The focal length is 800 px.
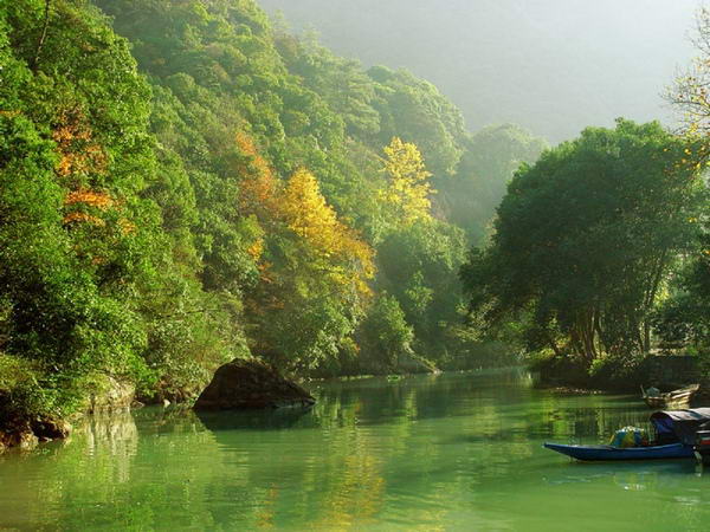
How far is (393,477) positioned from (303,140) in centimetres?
6000

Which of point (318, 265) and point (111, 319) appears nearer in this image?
point (111, 319)

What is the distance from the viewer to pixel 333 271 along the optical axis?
185 feet

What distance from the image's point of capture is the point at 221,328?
43.6 metres

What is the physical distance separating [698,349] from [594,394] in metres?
4.94

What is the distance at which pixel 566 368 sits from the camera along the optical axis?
4569cm

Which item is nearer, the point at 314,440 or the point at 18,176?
the point at 18,176

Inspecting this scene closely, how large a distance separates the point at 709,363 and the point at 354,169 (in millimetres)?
50306

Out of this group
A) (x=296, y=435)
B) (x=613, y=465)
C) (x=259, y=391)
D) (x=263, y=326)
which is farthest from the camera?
(x=263, y=326)

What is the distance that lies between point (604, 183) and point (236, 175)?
2572cm

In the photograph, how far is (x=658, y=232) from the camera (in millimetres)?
35875

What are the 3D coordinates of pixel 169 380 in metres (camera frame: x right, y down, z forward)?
(-8.34, 5.14, 36.12)

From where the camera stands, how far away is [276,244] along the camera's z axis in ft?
177

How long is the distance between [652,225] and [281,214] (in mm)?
26734

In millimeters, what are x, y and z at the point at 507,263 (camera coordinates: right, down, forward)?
(8116, -158, 42812)

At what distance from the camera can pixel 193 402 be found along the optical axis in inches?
1458

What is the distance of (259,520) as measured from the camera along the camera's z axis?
11.4 m

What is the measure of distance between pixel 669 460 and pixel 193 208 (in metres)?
30.3

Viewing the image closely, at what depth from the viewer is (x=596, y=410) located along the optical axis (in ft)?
87.9

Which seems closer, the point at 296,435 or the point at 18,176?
the point at 18,176

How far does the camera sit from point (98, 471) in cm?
1620

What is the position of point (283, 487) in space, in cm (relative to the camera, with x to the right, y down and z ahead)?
(-125, 388, 1403)

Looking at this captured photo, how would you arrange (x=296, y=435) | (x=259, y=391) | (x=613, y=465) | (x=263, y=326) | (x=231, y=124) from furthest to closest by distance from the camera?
(x=231, y=124)
(x=263, y=326)
(x=259, y=391)
(x=296, y=435)
(x=613, y=465)
